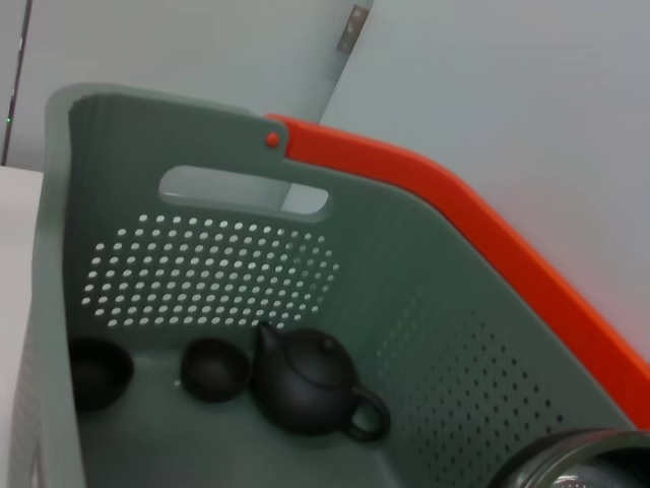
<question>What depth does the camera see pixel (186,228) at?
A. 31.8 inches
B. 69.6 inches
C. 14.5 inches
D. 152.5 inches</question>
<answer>C</answer>
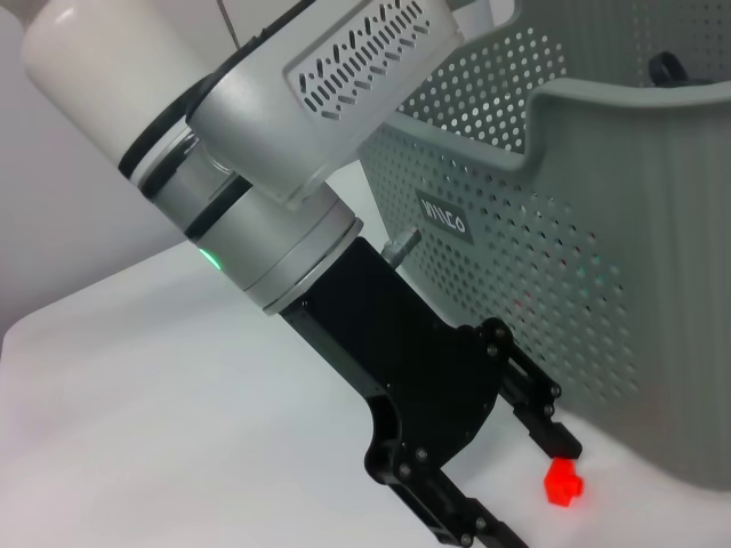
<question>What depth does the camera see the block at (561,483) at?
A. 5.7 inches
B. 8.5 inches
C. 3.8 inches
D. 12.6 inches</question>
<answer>D</answer>
